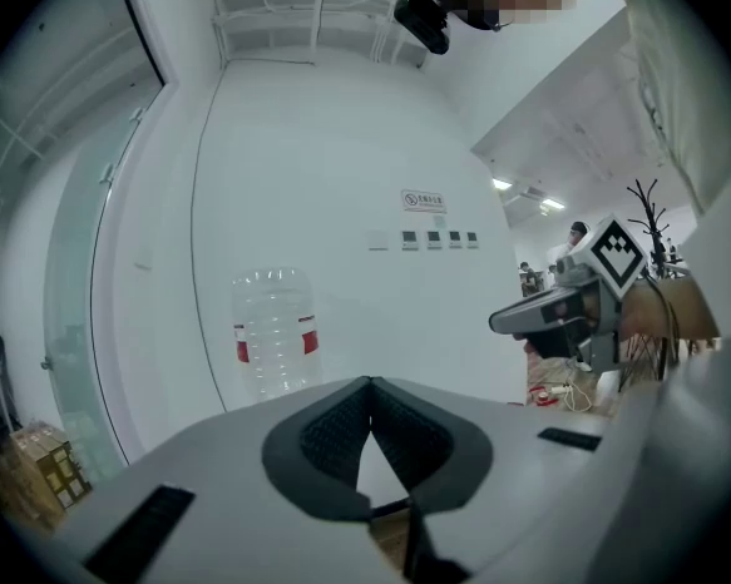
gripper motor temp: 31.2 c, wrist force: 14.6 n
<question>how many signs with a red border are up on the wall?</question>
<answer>there's one sign with a red border.</answer>
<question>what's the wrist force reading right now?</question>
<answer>14.6 n</answer>
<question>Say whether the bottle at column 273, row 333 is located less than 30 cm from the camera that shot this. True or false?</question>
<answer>false</answer>
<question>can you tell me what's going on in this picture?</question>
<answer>it's a fisheye view of a white-walled indoor space with a dark gripper in front, a large clear water jug near the wall, and a handheld device with a black and white marker on the right.</answer>
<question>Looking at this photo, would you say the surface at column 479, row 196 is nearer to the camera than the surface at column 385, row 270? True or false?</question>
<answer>false</answer>
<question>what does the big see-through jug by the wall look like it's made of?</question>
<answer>clear plastic</answer>
